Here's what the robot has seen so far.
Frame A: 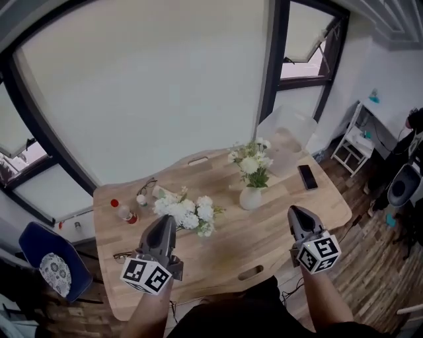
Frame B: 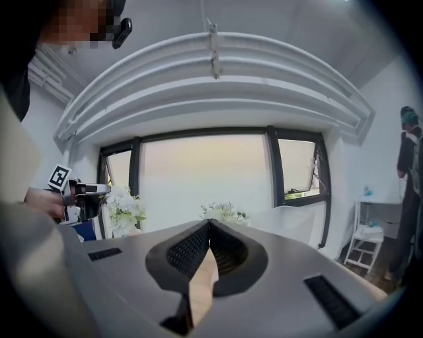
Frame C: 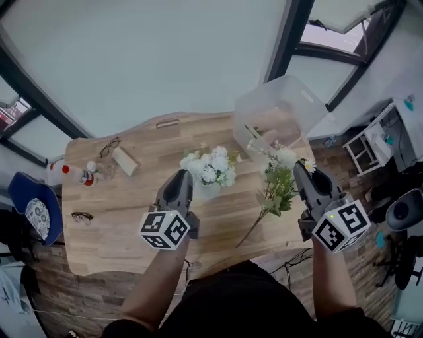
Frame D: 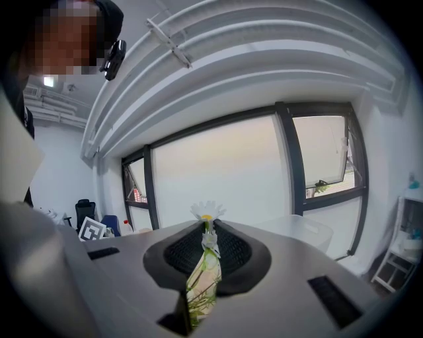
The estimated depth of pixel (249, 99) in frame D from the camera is 25.6 inches.
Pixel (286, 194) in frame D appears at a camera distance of 27.8 inches.
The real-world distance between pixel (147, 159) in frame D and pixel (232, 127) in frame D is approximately 45.8 inches.
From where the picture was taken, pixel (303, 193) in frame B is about 41.8 inches away.
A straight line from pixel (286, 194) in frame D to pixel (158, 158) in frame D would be 58.7 inches long.
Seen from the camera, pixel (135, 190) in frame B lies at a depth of 39.9 inches.
